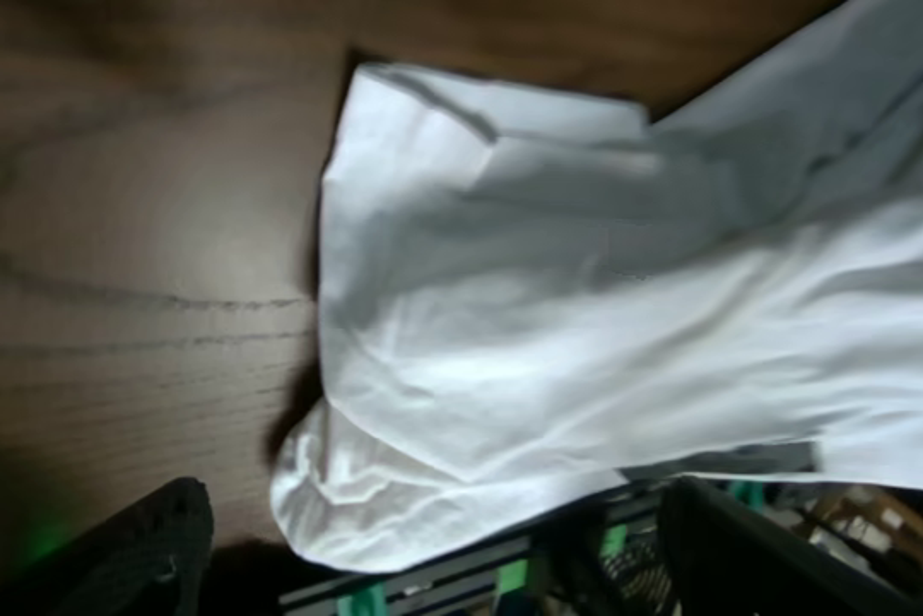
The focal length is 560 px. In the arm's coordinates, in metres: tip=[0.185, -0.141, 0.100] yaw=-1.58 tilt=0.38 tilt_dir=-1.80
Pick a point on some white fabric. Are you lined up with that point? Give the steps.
White fabric: at (561, 344)
Where the gripper would land: (311, 247)
Error right in the picture: about 0.068 m
Error up in the picture: about -0.024 m
Picture right, in the arm's axes = (cos(yaw), sin(yaw)) = (cos(-1.58), sin(-1.58)) = (-0.009, -1.000)
Picture up, in the arm's axes = (-sin(yaw), cos(yaw)) = (1.000, -0.009)
Move = error right * picture right + error up * picture up = 0.068 * (-0.009, -1.000) + (-0.024) * (1.000, -0.009) = (-0.025, -0.068) m
New position = tip + move = (0.185, -0.141) + (-0.025, -0.068) = (0.160, -0.209) m
Length of the move = sqrt((-0.025)^2 + (-0.068)^2) = 0.072 m
Lined up (within 0.02 m)? 0.072 >= 0.02, so no
